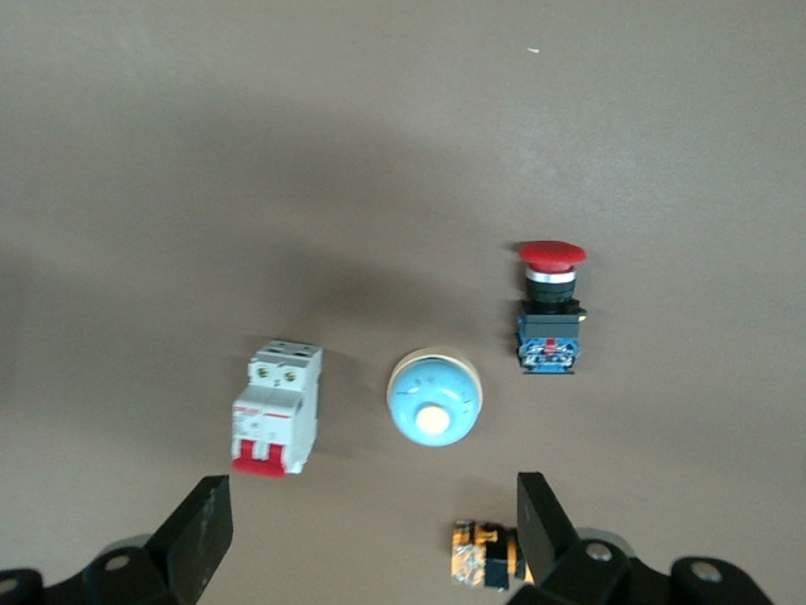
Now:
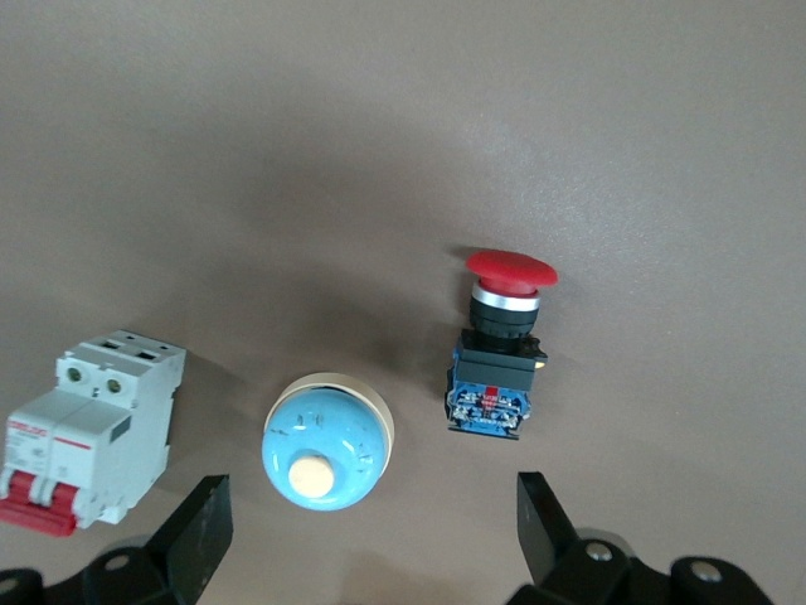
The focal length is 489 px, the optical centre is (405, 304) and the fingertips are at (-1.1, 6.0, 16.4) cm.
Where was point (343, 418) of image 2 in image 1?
[447, 376]
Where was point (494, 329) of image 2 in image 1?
[546, 298]
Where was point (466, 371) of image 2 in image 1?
[530, 330]
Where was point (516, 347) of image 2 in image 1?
[564, 307]
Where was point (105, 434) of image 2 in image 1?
[294, 408]
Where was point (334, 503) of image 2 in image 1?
[450, 437]
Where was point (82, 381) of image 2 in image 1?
[268, 376]
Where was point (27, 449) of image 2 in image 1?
[248, 424]
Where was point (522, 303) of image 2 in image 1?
[563, 276]
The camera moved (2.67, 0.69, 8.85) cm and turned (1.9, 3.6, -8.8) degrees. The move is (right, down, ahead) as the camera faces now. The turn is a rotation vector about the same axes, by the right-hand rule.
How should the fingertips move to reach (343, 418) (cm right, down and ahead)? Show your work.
Match in image 1: (447, 376)
Lens distortion: small
Corrected for the turn = (447, 376) rotated by (-1.9, -3.6, 8.8) degrees = (404, 396)
Disparity in x = 404 - 343 = 61 px
Pixels from centre = 404 - 405 = -1 px
Depth = (focal length * move right - pixels from centre * move ahead) / disparity = (489 * 2.67 - (-1) * 8.85) / 61 = (1305.63 - (-8.85)) / 61 = 1314.48 / 61 = 21.5 cm
Right of the camera = (x - centre x) * depth / focal length = (343 - 405) * 21.5 / 489 = -2.7 cm
Down from the camera = (y - centre y) * depth / focal length = (418 - 304) * 21.5 / 489 = 5.0 cm
From the fingertips = (right, down, depth) - fingertips = (-2.7, 5.0, 21.5) - (-1.1, 6.0, 16.4) = (-1.6, -1.0, 5.1) cm
Between the fingers? no
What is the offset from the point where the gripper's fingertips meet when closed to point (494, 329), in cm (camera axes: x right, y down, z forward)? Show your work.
Match in image 1: (546, 298)
Lens distortion: small
Corrected for the turn = (546, 298) rotated by (-1.9, -3.6, 8.8) degrees = (512, 333)
Disparity in x = 512 - 494 = 18 px
Pixels from centre = 512 - 405 = 107 px
Depth = (focal length * move right - pixels from centre * move ahead) / disparity = (489 * 2.67 - 107 * 8.85) / 18 = (1305.63 - 946.95) / 18 = 358.68 / 18 = 19.9 cm
Right of the camera = (x - centre x) * depth / focal length = (494 - 405) * 19.9 / 489 = 3.6 cm
Down from the camera = (y - centre y) * depth / focal length = (329 - 304) * 19.9 / 489 = 1.0 cm
From the fingertips = (right, down, depth) - fingertips = (3.6, 1.0, 19.9) - (-1.1, 6.0, 16.4) = (4.7, -5.0, 3.5) cm
Between the fingers? no
